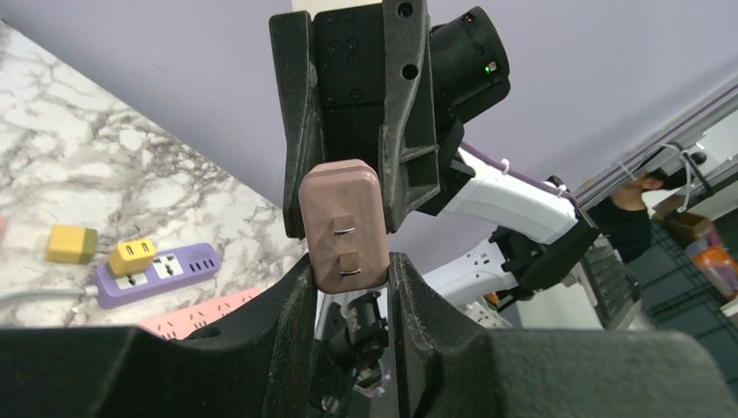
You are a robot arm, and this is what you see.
- Depth of pixel column 434, row 171 from the viewer? Answer in a sentence.
- I'd estimate 0.206 metres.
- Distance, pixel column 569, row 259 to the pink plug @ column 344, row 225? Tell me briefly.
- Close to 0.432 metres.
- From the camera, how far is pixel column 23, row 141? Answer in a sentence.
- That's 0.518 metres.
- What's the z-distance of pixel column 128, row 273 from the camera? Tell me briefly.
- Somewhere near 0.463 metres.
- Determine whether pixel column 569, row 259 is positioned at a distance of less than 0.6 metres from the camera. Answer yes or no.
- Yes
